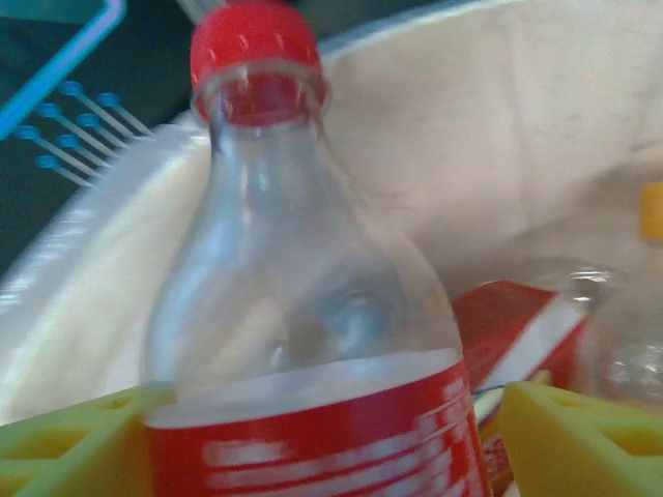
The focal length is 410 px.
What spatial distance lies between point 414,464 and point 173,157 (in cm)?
9.9

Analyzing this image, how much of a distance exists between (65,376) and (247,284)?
7.7 centimetres

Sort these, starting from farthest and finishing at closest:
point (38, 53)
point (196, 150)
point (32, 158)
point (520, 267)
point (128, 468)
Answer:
point (32, 158) → point (38, 53) → point (520, 267) → point (196, 150) → point (128, 468)

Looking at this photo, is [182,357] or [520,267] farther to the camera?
[520,267]

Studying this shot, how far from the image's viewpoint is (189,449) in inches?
2.57

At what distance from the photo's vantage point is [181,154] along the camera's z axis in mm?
116

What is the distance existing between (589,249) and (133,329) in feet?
0.583

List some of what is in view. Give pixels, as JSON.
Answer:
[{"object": "clear bottle", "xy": [311, 342]}, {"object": "red label", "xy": [518, 321]}]

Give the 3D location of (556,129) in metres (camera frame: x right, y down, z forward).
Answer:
(0.072, -0.039, 0.129)

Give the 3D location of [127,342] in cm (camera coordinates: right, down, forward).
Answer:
(-6.7, 2.9, 13.2)

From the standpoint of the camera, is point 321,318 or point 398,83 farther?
point 398,83

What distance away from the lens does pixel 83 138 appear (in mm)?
520

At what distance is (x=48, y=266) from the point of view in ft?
0.350

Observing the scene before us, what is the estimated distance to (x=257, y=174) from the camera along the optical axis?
8.6 centimetres

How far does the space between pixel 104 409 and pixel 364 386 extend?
0.050 metres

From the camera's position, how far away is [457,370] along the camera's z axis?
7.8 cm

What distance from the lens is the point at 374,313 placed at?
75 mm

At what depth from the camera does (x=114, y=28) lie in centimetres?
47.2
